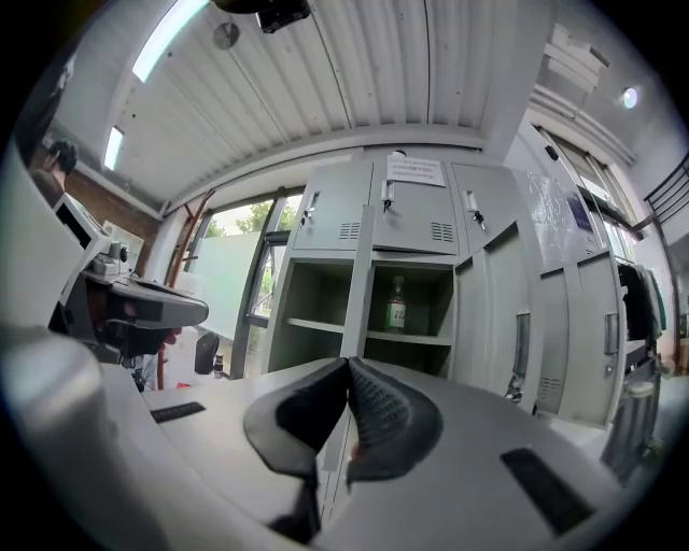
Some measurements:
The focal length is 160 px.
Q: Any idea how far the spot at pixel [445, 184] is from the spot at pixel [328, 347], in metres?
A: 0.877 metres
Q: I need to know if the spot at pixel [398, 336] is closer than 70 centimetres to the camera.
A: Yes
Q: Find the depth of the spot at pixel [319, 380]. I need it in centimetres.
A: 7.8 centimetres
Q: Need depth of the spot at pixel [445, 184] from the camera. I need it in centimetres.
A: 49.7 centimetres
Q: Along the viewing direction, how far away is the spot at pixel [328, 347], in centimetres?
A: 79.0 centimetres
